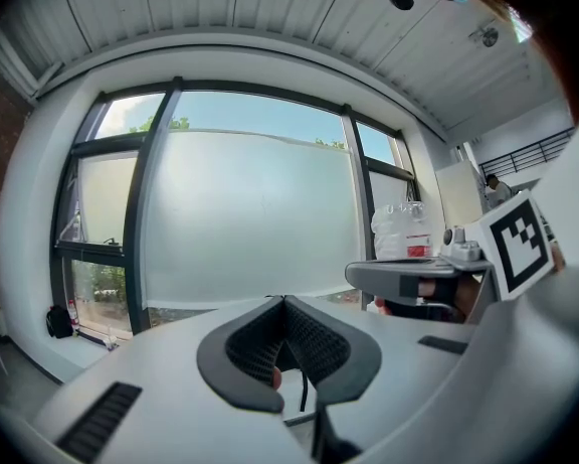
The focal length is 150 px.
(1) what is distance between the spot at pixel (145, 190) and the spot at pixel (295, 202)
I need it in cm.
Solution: 101.7
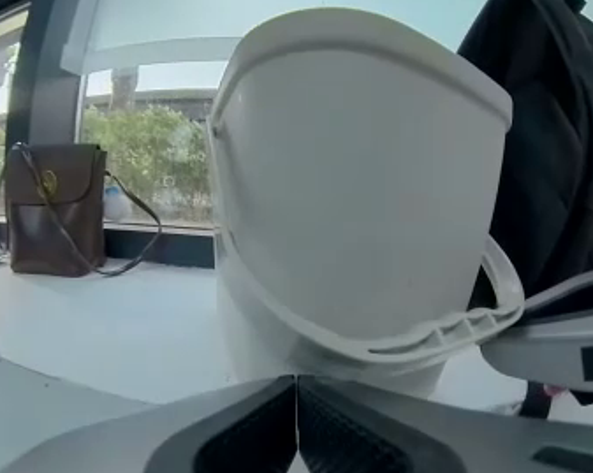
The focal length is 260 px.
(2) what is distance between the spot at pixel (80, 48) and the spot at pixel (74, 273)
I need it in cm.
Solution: 45.6
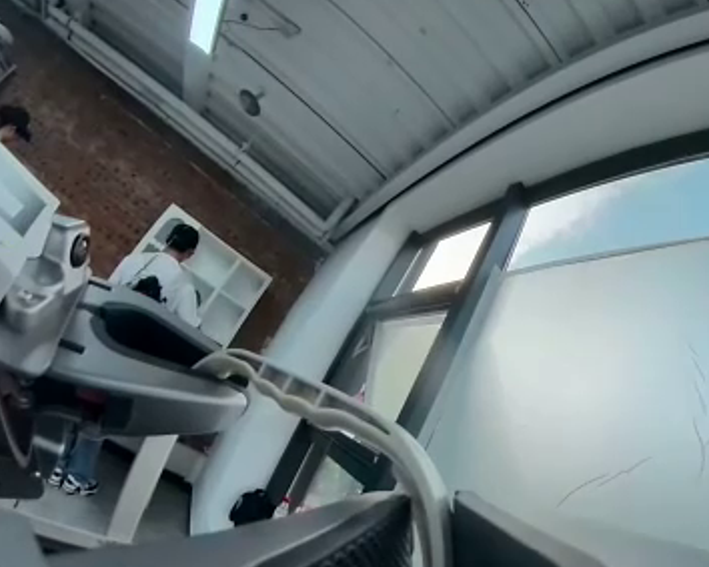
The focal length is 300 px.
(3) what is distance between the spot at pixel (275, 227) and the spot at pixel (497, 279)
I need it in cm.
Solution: 226.2
